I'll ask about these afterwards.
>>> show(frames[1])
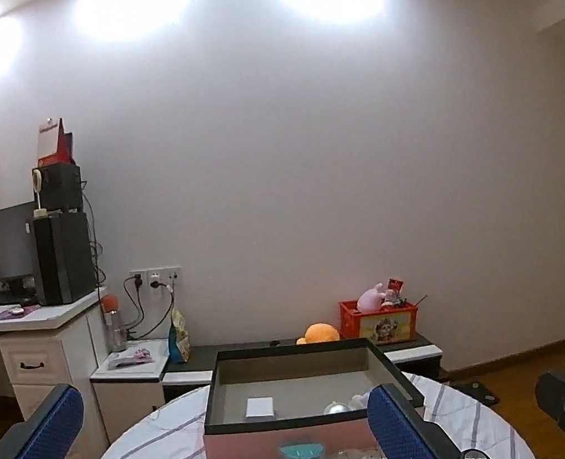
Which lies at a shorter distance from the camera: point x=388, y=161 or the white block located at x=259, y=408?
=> white block located at x=259, y=408
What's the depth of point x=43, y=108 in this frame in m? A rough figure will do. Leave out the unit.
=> 1.4
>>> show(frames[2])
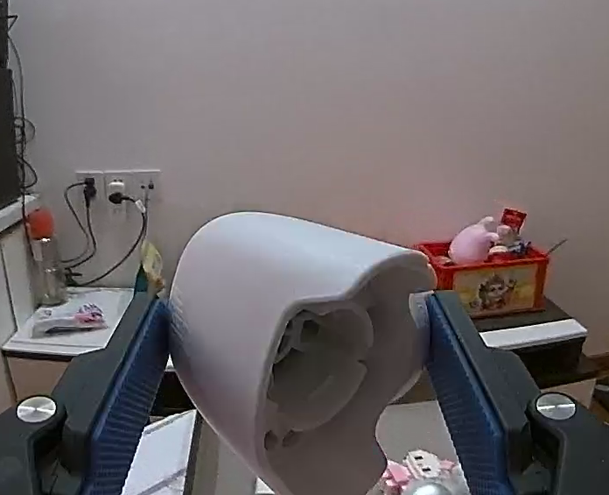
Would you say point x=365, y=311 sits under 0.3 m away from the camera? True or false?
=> true
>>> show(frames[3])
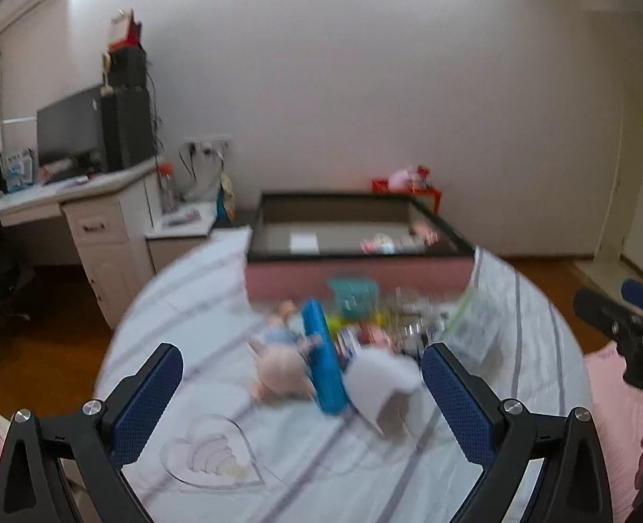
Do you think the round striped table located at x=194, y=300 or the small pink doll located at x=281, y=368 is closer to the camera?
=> small pink doll
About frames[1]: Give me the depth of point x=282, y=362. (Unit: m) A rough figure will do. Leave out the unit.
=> 0.6
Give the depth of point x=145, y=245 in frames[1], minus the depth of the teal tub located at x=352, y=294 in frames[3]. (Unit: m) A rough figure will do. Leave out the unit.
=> 1.2
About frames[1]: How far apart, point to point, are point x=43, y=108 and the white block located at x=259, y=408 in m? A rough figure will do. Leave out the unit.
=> 1.8
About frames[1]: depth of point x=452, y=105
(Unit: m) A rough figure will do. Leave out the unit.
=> 1.7
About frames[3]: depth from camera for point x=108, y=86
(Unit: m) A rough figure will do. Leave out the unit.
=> 0.8
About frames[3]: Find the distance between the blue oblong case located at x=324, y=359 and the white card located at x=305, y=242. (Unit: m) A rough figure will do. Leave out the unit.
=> 0.2
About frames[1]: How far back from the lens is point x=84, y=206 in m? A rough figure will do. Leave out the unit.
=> 1.4
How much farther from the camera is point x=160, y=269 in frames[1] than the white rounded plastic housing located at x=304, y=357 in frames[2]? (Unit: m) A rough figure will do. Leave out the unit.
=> 1.4
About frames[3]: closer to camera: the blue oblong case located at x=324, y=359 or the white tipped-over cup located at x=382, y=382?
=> white tipped-over cup
